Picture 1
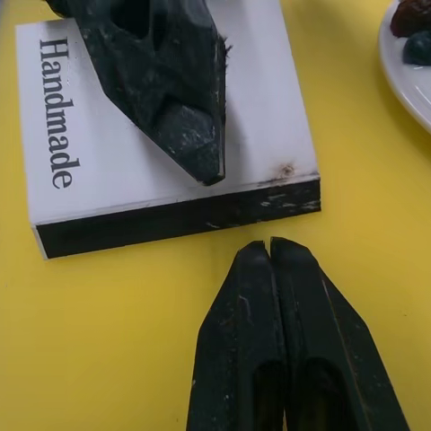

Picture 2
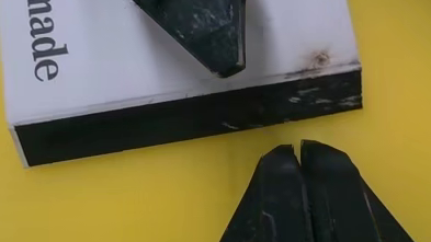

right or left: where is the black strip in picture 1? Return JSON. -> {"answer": "left"}
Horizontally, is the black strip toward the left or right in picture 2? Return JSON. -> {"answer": "left"}
